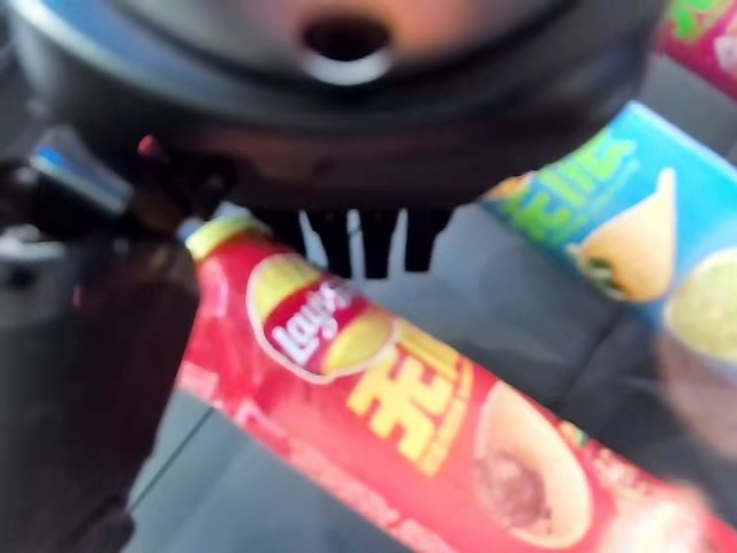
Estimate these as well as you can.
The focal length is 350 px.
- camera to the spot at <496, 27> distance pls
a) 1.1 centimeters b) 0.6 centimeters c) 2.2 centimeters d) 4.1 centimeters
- d
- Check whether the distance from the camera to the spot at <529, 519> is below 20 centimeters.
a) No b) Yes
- b
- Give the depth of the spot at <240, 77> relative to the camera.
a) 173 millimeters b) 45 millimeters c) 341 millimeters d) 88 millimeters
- b
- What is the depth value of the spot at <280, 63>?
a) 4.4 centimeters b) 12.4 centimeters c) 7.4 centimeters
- a
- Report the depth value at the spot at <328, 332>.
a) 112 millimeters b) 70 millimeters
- a
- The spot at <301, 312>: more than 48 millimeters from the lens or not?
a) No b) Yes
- b
